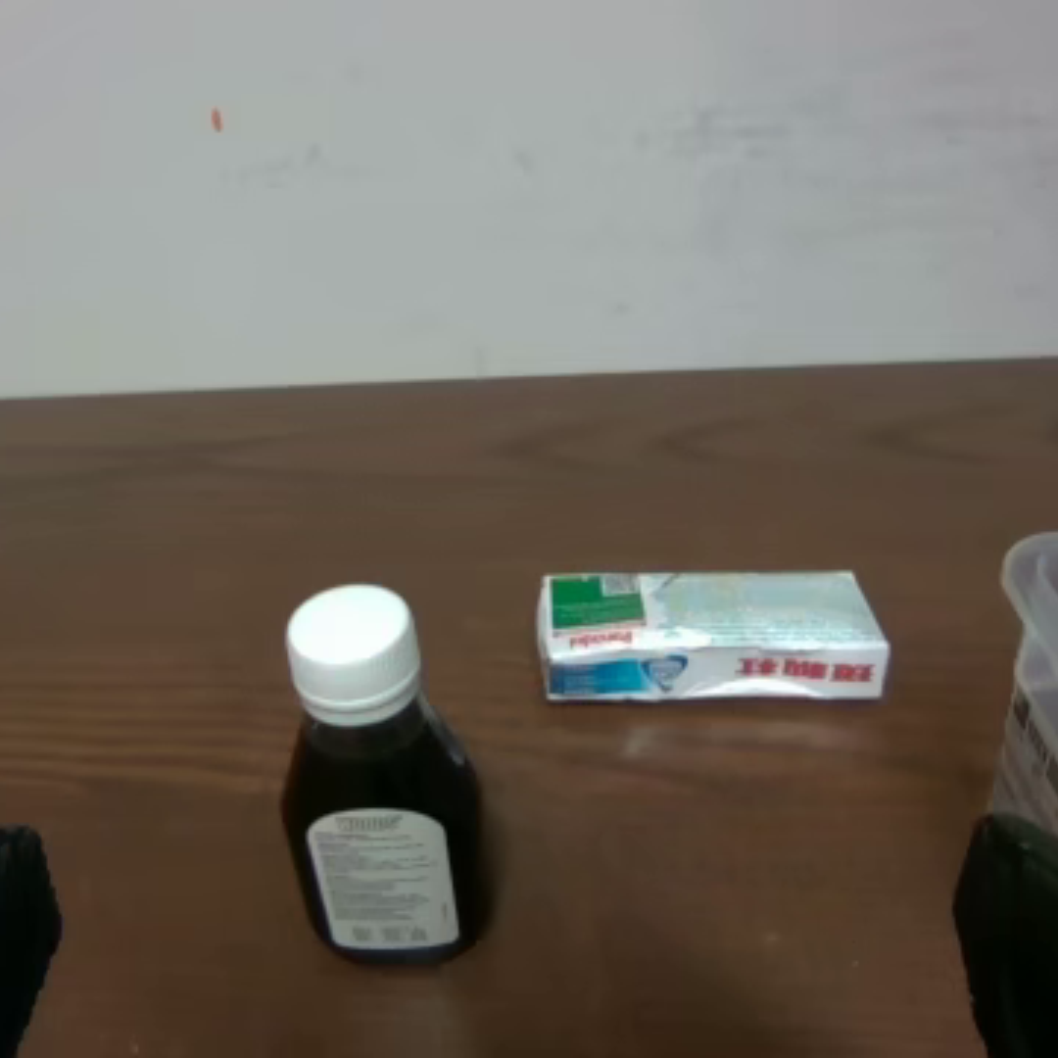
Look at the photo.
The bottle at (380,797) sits 0.23 m from the camera.
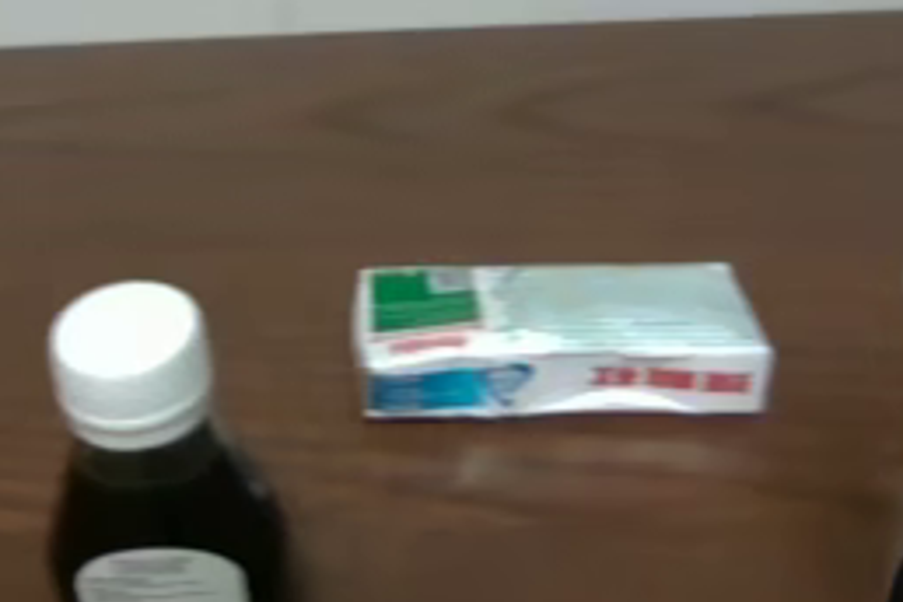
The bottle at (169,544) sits 0.23 m from the camera.
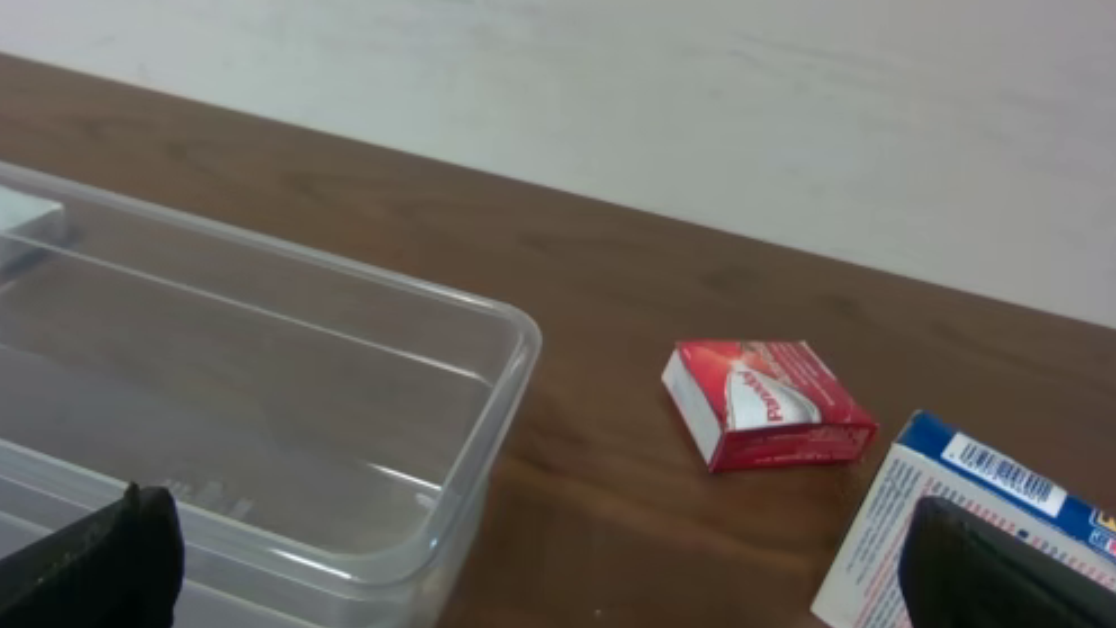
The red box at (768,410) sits 0.35 m from the camera.
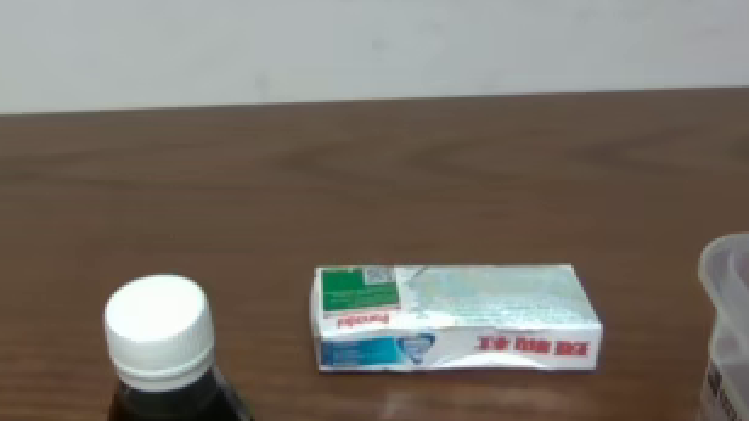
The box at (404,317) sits 0.33 m from the camera.
